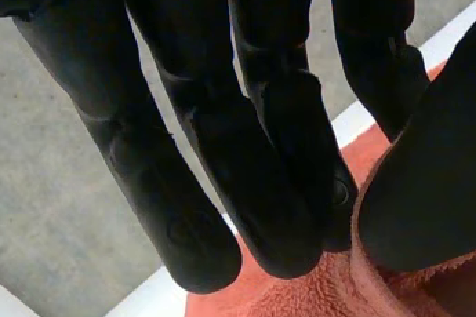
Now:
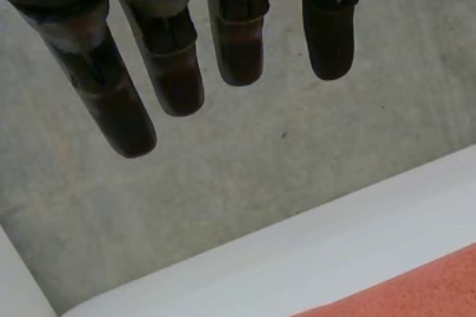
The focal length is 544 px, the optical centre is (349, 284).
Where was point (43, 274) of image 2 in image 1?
[48, 309]
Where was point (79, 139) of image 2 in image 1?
[32, 164]
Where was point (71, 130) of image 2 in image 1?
[20, 156]
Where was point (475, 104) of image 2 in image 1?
out of view
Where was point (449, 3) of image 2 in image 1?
out of view
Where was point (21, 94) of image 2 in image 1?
out of view
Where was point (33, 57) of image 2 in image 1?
out of view
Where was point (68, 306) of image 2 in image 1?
out of view
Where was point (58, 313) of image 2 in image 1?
out of view
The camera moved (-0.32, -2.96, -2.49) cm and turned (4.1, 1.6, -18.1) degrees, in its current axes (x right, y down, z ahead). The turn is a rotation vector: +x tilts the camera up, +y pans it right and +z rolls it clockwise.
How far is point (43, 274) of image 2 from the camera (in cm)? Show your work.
Same point in image 1: (48, 309)
Lens distortion: small
Corrected for the turn = (48, 309) rotated by (-4.1, -1.6, 18.1) degrees = (29, 249)
Parallax in y = 249 − 274 = -25 px
Pixels from centre = 249 − 284 = -35 px
Depth = (focal length × move down − pixels from centre × move ahead) / parallax = (544 × (-2.96) − (-35) × (-2.49)) / (-25) = (-1610.24 − 87.15) / (-25) = -1697.39 / (-25) = 67.9 cm
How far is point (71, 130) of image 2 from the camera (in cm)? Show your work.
Same point in image 1: (20, 156)
Lens distortion: small
Corrected for the turn = (20, 156) rotated by (-4.1, -1.6, 18.1) degrees = (56, 97)
Parallax in y = 97 − 130 = -33 px
Pixels from centre = 97 − 284 = -187 px
Depth = (focal length × move down − pixels from centre × move ahead) / parallax = (544 × (-2.96) − (-187) × (-2.49)) / (-33) = (-1610.24 − 465.63) / (-33) = -2075.87 / (-33) = 62.9 cm
